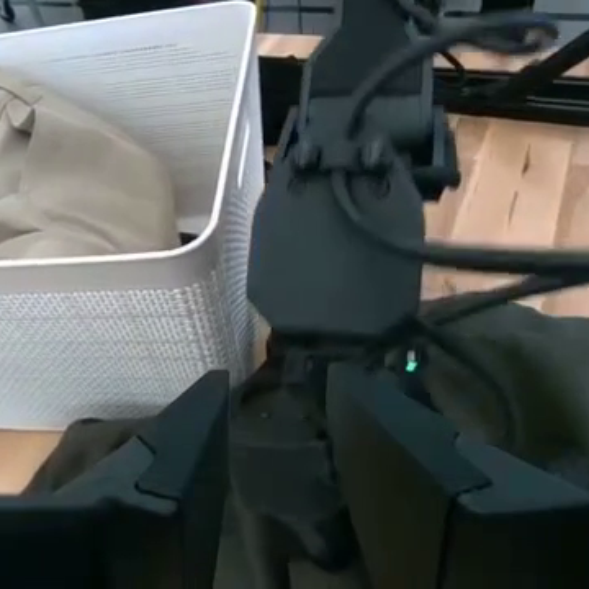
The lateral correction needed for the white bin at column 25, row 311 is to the left.
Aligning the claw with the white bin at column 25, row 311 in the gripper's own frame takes 123 mm to the left and 52 mm down.
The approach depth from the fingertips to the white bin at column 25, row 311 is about 181 mm.
